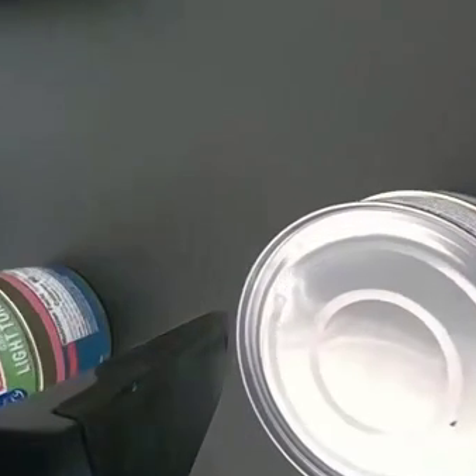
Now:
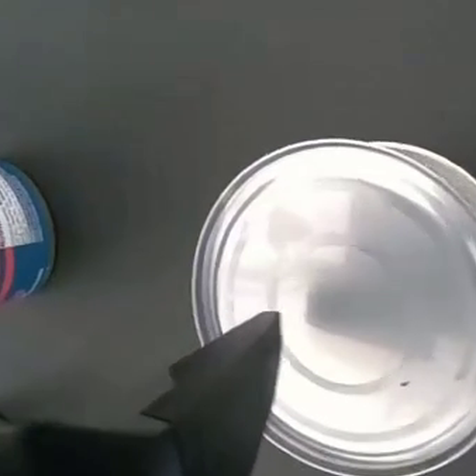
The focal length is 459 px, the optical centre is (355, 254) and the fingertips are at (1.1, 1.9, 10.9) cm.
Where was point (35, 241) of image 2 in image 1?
[92, 332]
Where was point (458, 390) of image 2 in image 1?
out of view
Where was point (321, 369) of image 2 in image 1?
[371, 420]
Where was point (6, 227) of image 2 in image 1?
[65, 324]
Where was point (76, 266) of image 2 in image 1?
[130, 344]
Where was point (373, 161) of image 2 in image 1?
[380, 217]
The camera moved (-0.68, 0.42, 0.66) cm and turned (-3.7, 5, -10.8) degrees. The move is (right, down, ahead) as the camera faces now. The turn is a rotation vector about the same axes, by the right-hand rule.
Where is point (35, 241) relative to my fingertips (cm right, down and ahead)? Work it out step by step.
Same point in image 1: (92, 332)
Lens distortion: small
Corrected for the turn = (92, 332) rotated by (3.7, -5, 10.8) degrees = (30, 249)
Shift in y = 249 - 241 = 8 px, too small to triangulate
Depth by eye: about 23.7 cm
Right of the camera: about -16.7 cm
Down from the camera: about -0.7 cm
From the fingertips = (right, down, depth) - fingertips = (-16.7, -0.7, 23.7) - (1.1, 1.9, 10.9) = (-17.8, -2.6, 12.8) cm
Between the fingers? no
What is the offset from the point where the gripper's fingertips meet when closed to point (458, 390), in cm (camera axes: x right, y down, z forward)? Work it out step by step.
Same point in image 1: out of view, so can't triangulate
Depth by eye: about 10.6 cm
Right of the camera = (x - centre x) * depth / focal length = (458 - 355) * 10.6 / 459 = 2.4 cm
Down from the camera = (y - centre y) * depth / focal length = (390 - 254) * 10.6 / 459 = 3.1 cm
From the fingertips = (right, down, depth) - fingertips = (2.4, 3.1, 10.6) - (1.1, 1.9, 10.9) = (1.3, 1.2, -0.3) cm
Between the fingers? maybe
